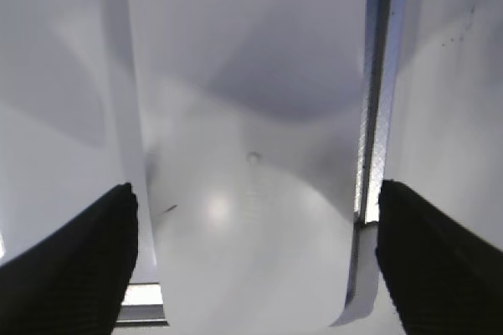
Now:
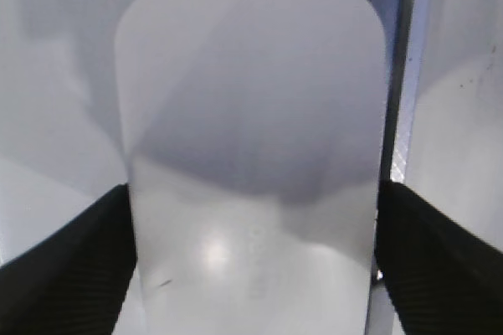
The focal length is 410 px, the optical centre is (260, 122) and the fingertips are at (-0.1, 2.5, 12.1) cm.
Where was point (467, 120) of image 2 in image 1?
[449, 80]
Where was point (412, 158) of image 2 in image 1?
[394, 125]
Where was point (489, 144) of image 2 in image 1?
[470, 105]
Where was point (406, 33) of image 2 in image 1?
out of view
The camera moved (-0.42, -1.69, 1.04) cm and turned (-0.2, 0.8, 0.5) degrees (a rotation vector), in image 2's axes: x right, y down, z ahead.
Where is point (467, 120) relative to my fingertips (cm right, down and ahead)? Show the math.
In image 1: (449, 80)
Lens distortion: small
With the camera's turn undone = (449, 80) rotated by (0.2, -0.8, -0.5) degrees = (442, 77)
Parallax in y = 77 - 120 = -43 px
Pixels from centre = 77 - 122 = -45 px
Depth = (focal length · move down - pixels from centre · move ahead) / parallax = (410 · (-1.69) - (-45) · 1.04) / (-43) = (-692.9 - (-46.8)) / (-43) = -646.1 / (-43) = 15.0 cm
Right of the camera = (x - centre x) · depth / focal length = (467 - 260) · 15.0 / 410 = 7.6 cm
Down from the camera = (y - centre y) · depth / focal length = (120 - 122) · 15.0 / 410 = -0.1 cm
From the fingertips = (right, down, depth) - fingertips = (7.6, -0.1, 15.0) - (-0.1, 2.5, 12.1) = (7.7, -2.6, 2.9) cm
Between the fingers? no
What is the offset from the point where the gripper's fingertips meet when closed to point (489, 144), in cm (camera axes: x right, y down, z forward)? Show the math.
In image 1: (470, 105)
Lens distortion: small
With the camera's turn undone = (470, 105) rotated by (0.2, -0.8, -0.5) degrees = (463, 102)
Parallax in y = 102 - 144 = -42 px
Pixels from centre = 102 - 122 = -20 px
Depth = (focal length · move down - pixels from centre · move ahead) / parallax = (410 · (-1.69) - (-20) · 1.04) / (-42) = (-692.9 - (-20.8)) / (-42) = -672.1 / (-42) = 16.0 cm
Right of the camera = (x - centre x) · depth / focal length = (489 - 260) · 16.0 / 410 = 8.9 cm
Down from the camera = (y - centre y) · depth / focal length = (144 - 122) · 16.0 / 410 = 0.9 cm
From the fingertips = (right, down, depth) - fingertips = (8.9, 0.9, 16.0) - (-0.1, 2.5, 12.1) = (9.0, -1.6, 3.9) cm
Between the fingers? no
